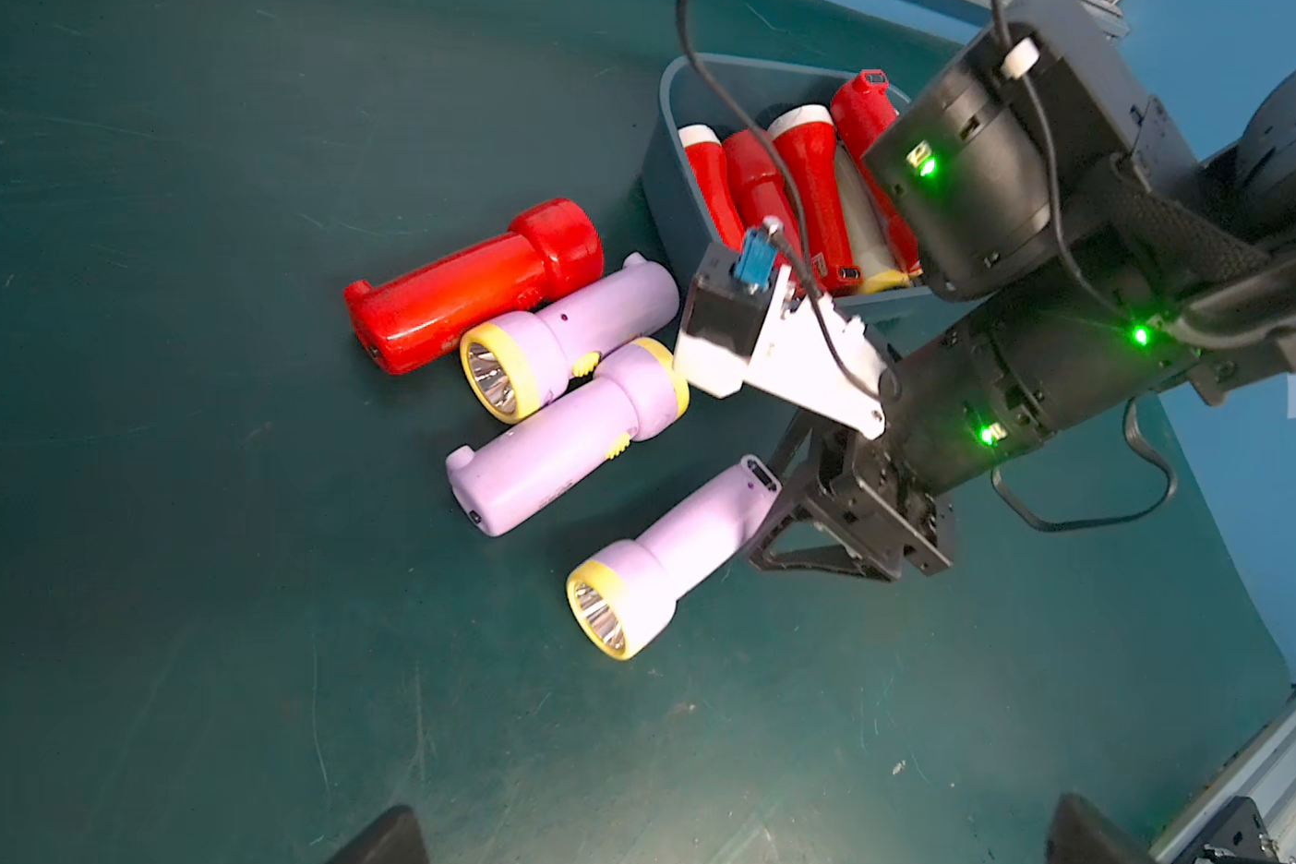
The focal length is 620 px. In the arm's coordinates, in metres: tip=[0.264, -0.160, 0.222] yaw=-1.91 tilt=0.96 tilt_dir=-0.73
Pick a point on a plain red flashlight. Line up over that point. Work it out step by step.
Plain red flashlight: pixel (476, 284)
Going straight down, the gripper lands at: (502, 741)
Offset right in the picture ≈ -0.042 m
Offset up in the picture ≈ 0.186 m
Picture right, in the arm's axes = (cos(yaw), sin(yaw)) = (cos(-1.91), sin(-1.91)) = (-0.333, -0.943)
Picture up, in the arm's axes = (-sin(yaw), cos(yaw)) = (0.943, -0.333)
Move = offset right × picture right + offset up × picture up = -0.042 × (-0.333, -0.943) + 0.186 × (0.943, -0.333) = (0.189, -0.022) m
Target = tip + move = (0.264, -0.160) + (0.189, -0.022) = (0.453, -0.182) m
Distance to move = √(0.189² + (-0.022)²) = 0.190 m
Lined up to begin with (within 0.02 m)? 0.190 ≥ 0.02, so no
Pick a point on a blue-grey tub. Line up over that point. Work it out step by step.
Blue-grey tub: pixel (662, 175)
Going straight down, the gripper lands at: (502, 741)
Offset right in the picture ≈ 0.045 m
Offset up in the picture ≈ 0.284 m
Picture right, in the arm's axes = (cos(yaw), sin(yaw)) = (cos(-1.91), sin(-1.91)) = (-0.333, -0.943)
Picture up, in the arm's axes = (-sin(yaw), cos(yaw)) = (0.943, -0.333)
Move = offset right × picture right + offset up × picture up = 0.045 × (-0.333, -0.943) + 0.284 × (0.943, -0.333) = (0.253, -0.137) m
Target = tip + move = (0.264, -0.160) + (0.253, -0.137) = (0.517, -0.297) m
Distance to move = √(0.253² + (-0.137)²) = 0.288 m
Lined up to begin with (within 0.02 m)? 0.288 ≥ 0.02, so no
